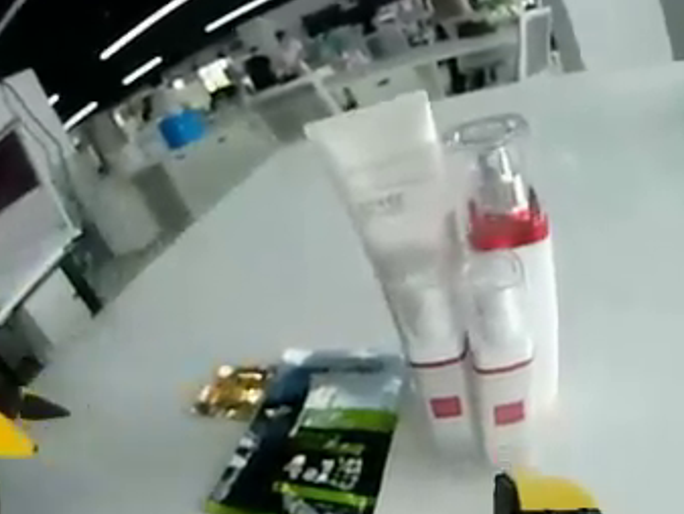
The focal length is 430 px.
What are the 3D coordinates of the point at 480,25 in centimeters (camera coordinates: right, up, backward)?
(106.0, 162.9, -264.3)

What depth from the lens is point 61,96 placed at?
3960 mm

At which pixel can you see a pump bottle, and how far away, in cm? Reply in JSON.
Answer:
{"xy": [508, 281], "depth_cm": 15.9}

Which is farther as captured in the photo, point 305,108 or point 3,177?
point 305,108

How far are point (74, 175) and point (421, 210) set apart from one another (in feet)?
13.734

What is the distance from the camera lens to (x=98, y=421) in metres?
0.368

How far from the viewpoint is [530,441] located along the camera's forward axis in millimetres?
193

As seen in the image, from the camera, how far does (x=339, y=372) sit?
0.321 metres

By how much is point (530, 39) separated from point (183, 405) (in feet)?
6.007

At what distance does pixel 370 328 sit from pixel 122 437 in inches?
9.77

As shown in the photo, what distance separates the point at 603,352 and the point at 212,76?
15.973 ft

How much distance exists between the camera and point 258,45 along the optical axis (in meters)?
4.306

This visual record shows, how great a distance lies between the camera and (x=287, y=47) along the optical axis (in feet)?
14.226

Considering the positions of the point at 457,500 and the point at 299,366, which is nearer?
the point at 457,500

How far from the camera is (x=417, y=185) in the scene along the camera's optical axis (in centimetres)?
19.6

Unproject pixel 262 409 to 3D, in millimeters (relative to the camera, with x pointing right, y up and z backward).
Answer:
(-58, -117, -312)

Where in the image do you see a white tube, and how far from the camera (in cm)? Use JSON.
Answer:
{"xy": [388, 226], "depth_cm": 20.6}

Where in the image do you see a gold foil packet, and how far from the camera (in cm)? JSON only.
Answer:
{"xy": [236, 393], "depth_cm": 34.3}

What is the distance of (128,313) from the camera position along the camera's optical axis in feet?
1.947

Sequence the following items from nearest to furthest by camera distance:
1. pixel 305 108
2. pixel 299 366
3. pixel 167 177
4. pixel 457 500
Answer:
pixel 457 500
pixel 299 366
pixel 305 108
pixel 167 177
